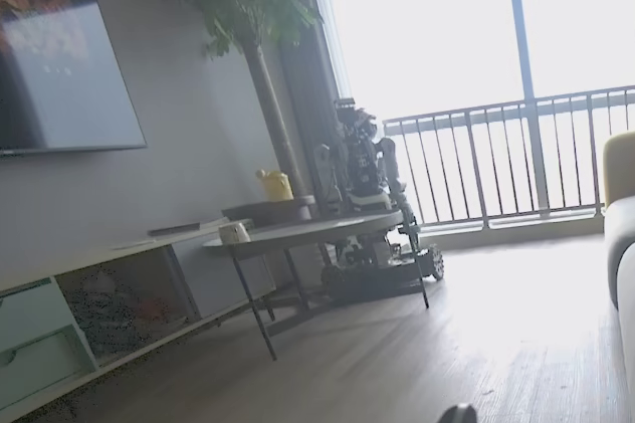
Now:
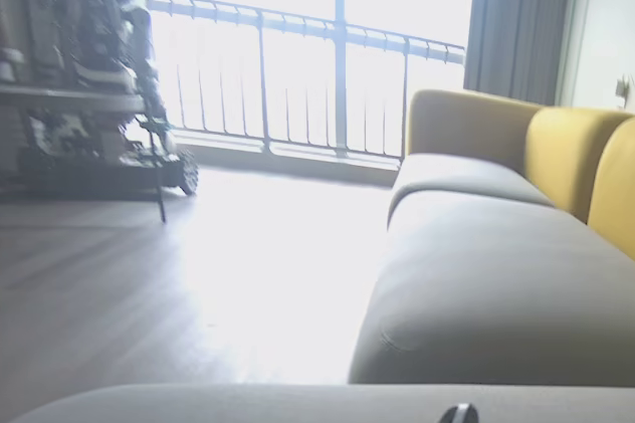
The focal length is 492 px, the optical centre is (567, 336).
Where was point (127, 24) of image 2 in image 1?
[379, 153]
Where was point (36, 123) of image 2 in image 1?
[329, 246]
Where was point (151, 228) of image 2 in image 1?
[420, 314]
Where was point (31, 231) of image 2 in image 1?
[342, 331]
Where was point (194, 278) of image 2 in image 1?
[463, 352]
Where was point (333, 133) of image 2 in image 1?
[536, 198]
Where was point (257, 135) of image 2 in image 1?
[477, 215]
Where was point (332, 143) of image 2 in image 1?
[536, 207]
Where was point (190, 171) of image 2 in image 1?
[437, 260]
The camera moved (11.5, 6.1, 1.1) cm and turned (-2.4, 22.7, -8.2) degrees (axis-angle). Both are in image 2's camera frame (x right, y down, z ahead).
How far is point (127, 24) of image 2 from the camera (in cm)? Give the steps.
Same point in image 1: (379, 153)
Lens distortion: too large to triangulate
Estimated depth ≈ 194.3 cm
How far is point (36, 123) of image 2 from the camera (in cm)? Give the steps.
Same point in image 1: (329, 246)
Lens distortion: too large to triangulate
Estimated depth ≈ 189.2 cm
